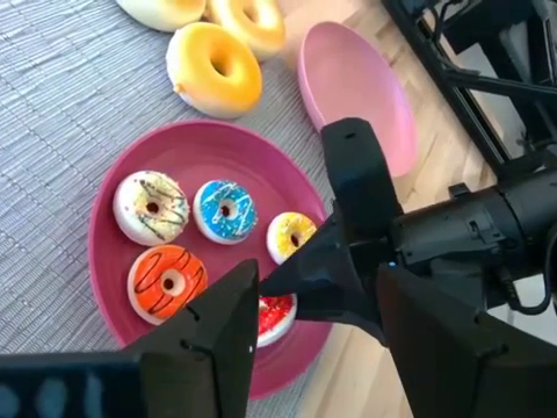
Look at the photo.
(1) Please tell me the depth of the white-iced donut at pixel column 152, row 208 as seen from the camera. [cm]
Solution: 24.9
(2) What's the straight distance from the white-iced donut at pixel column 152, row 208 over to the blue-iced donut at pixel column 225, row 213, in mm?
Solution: 57
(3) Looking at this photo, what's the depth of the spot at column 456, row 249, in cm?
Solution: 19.9
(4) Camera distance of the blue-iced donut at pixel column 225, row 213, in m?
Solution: 0.287
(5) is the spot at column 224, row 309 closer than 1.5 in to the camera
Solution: no
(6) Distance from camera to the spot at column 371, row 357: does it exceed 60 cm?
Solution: no
